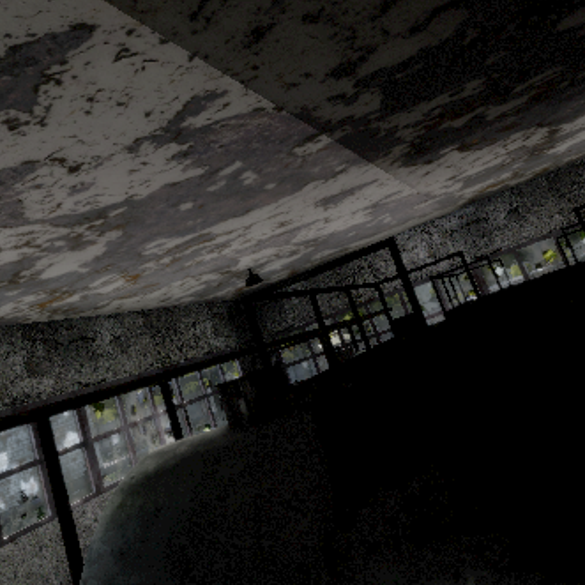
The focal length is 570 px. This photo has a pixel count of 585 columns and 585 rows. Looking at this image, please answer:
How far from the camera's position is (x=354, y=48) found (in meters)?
5.51

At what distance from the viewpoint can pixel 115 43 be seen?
4.19m

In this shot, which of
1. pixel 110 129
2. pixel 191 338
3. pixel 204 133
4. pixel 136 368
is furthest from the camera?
pixel 191 338

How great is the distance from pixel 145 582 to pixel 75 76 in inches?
164

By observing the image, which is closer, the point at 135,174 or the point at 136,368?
the point at 135,174

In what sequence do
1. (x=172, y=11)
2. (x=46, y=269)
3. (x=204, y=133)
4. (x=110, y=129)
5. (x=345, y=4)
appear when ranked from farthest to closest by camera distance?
(x=46, y=269)
(x=204, y=133)
(x=110, y=129)
(x=345, y=4)
(x=172, y=11)

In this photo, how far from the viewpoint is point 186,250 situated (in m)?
11.7

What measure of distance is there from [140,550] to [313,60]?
4780mm

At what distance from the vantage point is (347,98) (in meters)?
6.69

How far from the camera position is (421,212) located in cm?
1718

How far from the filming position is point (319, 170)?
30.4 ft

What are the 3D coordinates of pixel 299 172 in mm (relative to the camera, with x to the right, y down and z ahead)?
(107, -1980, 9016)

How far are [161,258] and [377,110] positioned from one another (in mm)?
6038

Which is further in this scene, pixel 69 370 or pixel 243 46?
pixel 69 370

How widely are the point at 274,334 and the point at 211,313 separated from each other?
2.76 m

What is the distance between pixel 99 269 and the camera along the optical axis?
35.7 feet

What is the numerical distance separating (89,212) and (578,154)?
1459 centimetres

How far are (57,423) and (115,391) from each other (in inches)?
1569

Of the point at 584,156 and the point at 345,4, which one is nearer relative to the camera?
the point at 345,4

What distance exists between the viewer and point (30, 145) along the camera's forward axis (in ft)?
17.5

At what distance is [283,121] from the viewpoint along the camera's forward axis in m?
6.75

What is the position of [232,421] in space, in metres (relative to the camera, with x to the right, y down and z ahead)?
(-0.62, 1.28, 5.97)

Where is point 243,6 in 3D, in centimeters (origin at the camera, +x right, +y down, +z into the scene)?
(-40, -227, 424)
